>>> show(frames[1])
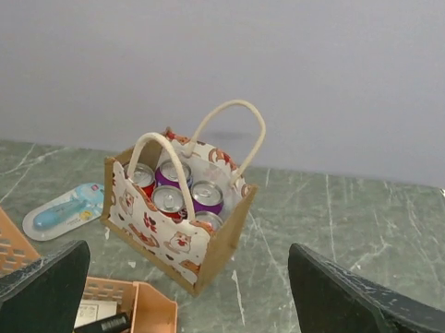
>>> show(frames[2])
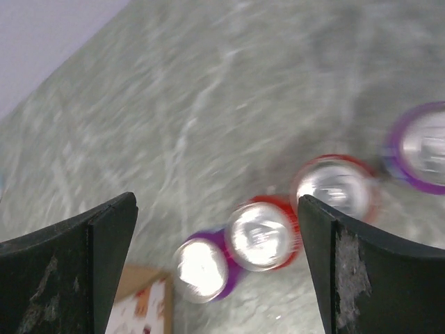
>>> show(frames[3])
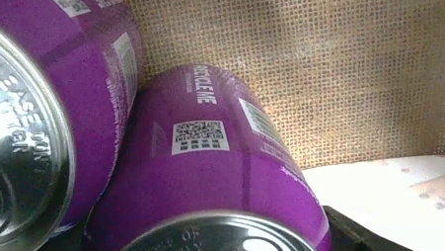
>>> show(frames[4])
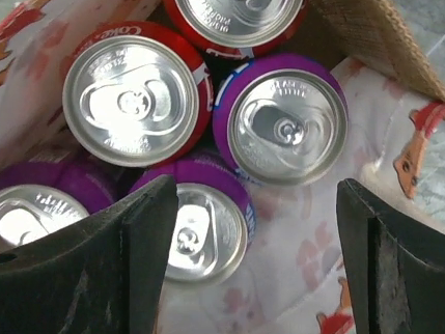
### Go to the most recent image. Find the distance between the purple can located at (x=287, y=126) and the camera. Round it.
Depth: 7 inches.

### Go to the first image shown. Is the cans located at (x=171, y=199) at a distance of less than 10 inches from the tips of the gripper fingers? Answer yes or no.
no

